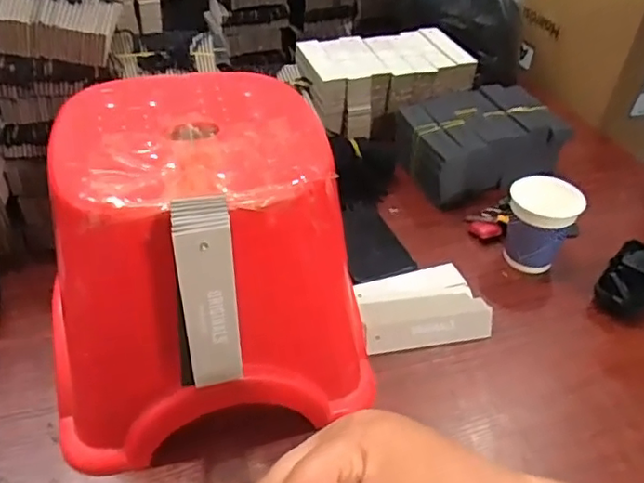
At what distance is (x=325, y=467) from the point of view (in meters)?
0.235

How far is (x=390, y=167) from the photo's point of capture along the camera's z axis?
77.7cm

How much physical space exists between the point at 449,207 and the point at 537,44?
46.9 cm

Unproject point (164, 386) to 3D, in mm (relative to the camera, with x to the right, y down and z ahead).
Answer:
(-117, 107, 446)

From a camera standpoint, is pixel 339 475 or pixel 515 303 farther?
pixel 515 303

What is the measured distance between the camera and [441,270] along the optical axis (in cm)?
66.1

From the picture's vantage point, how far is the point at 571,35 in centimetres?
98.2

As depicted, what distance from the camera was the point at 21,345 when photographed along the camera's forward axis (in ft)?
1.848

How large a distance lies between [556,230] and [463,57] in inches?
13.26

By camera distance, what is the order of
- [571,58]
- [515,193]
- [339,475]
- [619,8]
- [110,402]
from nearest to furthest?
[339,475] < [110,402] < [515,193] < [619,8] < [571,58]

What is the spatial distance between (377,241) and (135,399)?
1.257 ft

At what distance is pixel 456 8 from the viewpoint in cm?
90.9

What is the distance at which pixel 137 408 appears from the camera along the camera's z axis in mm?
456

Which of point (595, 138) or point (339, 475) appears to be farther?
point (595, 138)

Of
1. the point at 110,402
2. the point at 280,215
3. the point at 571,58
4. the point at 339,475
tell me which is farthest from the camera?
the point at 571,58

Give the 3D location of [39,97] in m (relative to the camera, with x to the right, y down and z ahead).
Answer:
(-0.259, -0.132, 0.554)

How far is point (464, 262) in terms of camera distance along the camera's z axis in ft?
2.248

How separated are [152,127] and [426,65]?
1.563 feet

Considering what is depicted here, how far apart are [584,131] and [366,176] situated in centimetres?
42.9

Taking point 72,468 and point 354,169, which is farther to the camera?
point 354,169

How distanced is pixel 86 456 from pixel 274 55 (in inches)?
28.41

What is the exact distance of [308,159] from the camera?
16.66 inches

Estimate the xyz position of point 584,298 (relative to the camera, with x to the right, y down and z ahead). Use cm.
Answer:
(27.6, 6.0, 63.6)
